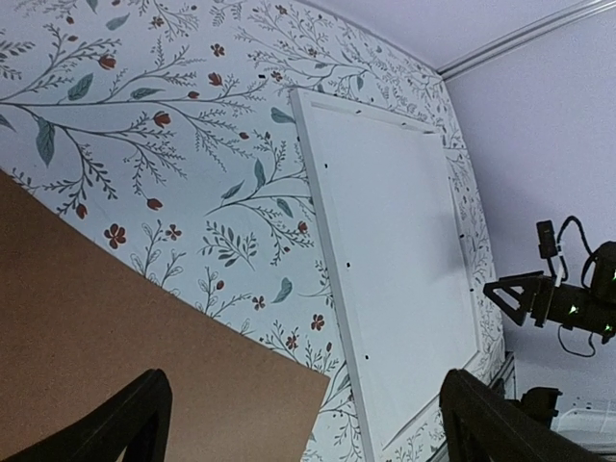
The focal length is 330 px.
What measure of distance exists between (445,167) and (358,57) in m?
0.258

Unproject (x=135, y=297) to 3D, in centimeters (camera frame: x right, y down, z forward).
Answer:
(-12.0, 5.0, 20.7)

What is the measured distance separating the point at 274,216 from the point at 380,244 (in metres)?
0.154

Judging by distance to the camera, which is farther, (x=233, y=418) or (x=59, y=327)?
(x=233, y=418)

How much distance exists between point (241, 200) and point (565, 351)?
799mm

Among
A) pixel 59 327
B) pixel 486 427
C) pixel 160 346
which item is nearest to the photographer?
pixel 486 427

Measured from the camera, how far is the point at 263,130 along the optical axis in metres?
0.314

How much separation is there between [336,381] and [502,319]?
60.1cm

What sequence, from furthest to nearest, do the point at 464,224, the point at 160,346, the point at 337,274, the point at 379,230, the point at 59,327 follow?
the point at 464,224, the point at 379,230, the point at 337,274, the point at 160,346, the point at 59,327

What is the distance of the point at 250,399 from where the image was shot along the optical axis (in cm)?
24.5

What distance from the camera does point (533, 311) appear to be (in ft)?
1.175

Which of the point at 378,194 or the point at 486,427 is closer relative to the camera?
the point at 486,427

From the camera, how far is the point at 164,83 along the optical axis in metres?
0.253

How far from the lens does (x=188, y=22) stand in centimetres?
27.9

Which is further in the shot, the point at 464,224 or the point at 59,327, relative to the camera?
the point at 464,224

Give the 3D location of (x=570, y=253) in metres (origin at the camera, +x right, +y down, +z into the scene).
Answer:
(0.589, 0.060, 0.564)

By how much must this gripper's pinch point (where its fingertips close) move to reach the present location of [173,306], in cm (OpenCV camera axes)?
(-9.7, 0.7, 13.1)

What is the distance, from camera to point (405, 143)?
0.485m

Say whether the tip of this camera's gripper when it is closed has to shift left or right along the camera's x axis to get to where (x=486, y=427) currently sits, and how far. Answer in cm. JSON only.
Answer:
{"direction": "right", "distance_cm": 4.6}

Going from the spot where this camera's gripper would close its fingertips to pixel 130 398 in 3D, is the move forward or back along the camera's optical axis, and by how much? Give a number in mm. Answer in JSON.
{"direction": "back", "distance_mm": 22}

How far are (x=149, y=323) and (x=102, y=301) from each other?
3.8cm

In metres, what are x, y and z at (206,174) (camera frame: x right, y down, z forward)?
(-0.083, -0.044, 0.265)

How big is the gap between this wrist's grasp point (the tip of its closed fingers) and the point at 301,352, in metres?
0.206

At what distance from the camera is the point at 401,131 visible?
48.9 centimetres

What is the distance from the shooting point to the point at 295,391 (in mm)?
274

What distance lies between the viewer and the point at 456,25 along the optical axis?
544 millimetres

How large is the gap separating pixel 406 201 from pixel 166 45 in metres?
0.362
